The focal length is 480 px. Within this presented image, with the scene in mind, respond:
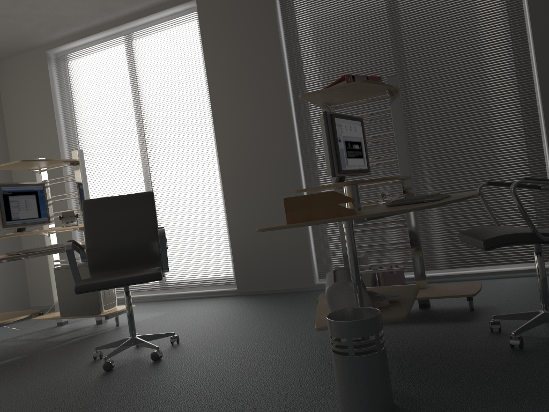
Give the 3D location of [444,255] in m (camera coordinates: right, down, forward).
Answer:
(1.43, 0.42, 3.99)

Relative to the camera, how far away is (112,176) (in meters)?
5.38

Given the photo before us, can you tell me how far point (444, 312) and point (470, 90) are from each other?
188 cm

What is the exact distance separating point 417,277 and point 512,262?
1.13 metres

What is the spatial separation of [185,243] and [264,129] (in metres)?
1.46

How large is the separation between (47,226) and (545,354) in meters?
4.04

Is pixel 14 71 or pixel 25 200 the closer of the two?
pixel 25 200

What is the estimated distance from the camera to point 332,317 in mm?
1891

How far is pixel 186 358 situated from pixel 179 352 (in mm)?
162

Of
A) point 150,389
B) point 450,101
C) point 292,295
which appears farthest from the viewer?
point 292,295

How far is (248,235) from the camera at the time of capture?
4582 mm

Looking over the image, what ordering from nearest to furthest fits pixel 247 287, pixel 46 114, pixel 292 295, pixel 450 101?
1. pixel 450 101
2. pixel 292 295
3. pixel 247 287
4. pixel 46 114

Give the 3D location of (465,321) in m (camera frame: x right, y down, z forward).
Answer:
(1.11, 0.67, 2.76)

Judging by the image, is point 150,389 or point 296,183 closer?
point 150,389

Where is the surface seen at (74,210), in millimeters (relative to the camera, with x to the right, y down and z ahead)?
(-1806, 36, 4300)

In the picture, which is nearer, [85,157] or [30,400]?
[30,400]

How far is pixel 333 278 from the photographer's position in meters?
2.28

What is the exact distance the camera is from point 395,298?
2.27 m

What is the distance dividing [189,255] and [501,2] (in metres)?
3.67

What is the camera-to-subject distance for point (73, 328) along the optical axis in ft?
13.8

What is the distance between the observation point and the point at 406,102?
403 centimetres

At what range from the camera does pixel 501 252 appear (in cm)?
383

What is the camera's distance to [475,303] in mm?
3105
